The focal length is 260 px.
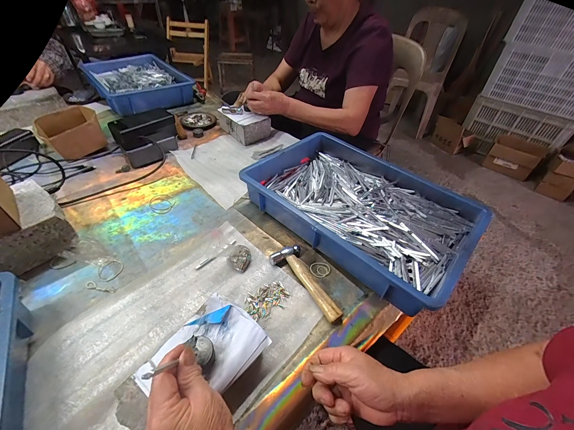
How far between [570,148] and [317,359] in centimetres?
174.6

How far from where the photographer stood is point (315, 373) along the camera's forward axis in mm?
302

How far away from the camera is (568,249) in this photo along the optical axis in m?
1.105

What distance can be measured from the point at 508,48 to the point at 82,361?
5.940 feet

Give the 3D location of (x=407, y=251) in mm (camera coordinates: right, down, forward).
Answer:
(210, 64, 451)

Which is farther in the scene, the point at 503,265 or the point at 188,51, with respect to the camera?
the point at 188,51

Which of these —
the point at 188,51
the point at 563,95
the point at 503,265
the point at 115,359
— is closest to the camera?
the point at 115,359

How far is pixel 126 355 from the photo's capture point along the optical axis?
0.342 metres

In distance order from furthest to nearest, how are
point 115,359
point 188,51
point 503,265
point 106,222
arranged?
point 188,51
point 503,265
point 106,222
point 115,359

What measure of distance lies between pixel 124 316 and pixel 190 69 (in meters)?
2.224

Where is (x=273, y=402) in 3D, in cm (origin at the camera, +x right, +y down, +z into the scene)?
(-1.8, 24.0, 33.1)

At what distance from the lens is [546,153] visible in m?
1.307

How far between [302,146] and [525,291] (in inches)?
41.09

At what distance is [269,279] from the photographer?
1.489 ft

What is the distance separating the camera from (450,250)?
455 mm

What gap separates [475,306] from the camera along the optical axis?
964mm

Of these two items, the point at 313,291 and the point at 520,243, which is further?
the point at 520,243

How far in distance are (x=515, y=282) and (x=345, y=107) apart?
3.181ft

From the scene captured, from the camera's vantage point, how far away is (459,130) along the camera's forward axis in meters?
1.546

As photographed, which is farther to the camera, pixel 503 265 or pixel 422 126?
pixel 422 126

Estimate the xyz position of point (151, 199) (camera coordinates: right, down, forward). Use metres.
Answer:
(-0.299, -0.033, 0.570)

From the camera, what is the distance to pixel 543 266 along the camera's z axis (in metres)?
1.062

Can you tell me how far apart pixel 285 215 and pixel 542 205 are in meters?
1.499
